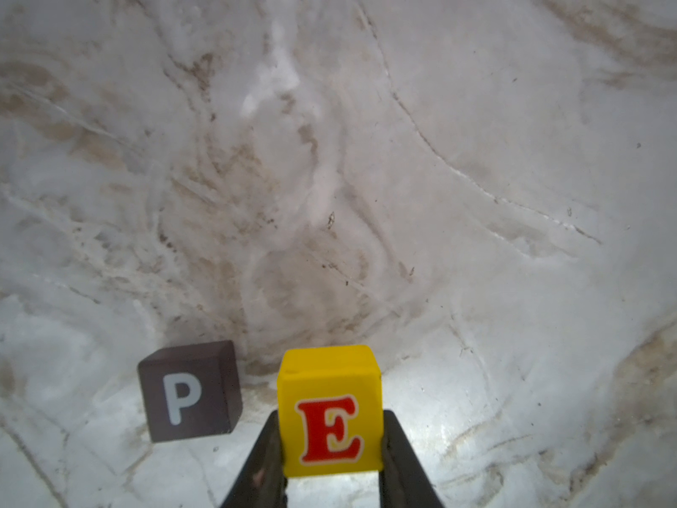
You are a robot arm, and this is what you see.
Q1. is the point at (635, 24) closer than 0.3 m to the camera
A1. Yes.

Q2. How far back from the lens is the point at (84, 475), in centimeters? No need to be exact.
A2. 12 cm.

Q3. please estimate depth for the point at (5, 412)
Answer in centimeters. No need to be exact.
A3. 11 cm.

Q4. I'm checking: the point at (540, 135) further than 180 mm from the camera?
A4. No.

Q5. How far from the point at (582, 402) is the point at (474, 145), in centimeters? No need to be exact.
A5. 11 cm.

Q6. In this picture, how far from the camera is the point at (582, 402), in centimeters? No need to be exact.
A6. 12 cm.

